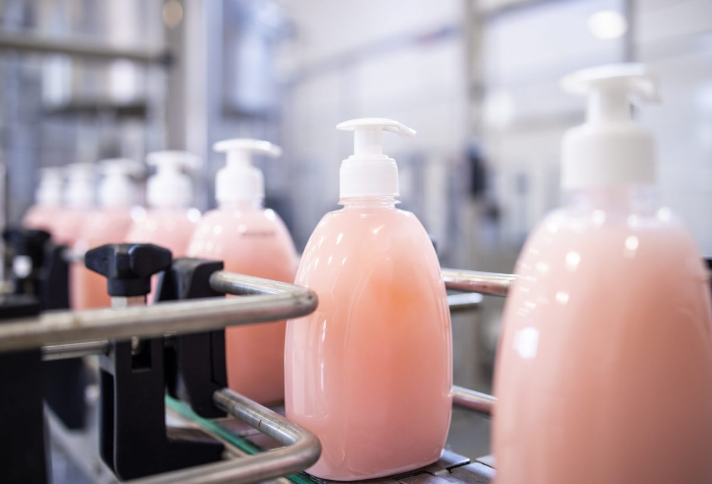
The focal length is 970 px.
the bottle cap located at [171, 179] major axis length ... 45 millimetres.
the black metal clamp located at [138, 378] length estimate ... 123 millimetres.
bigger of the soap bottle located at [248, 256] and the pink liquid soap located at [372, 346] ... The soap bottle.
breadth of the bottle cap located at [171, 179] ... 32 millimetres.
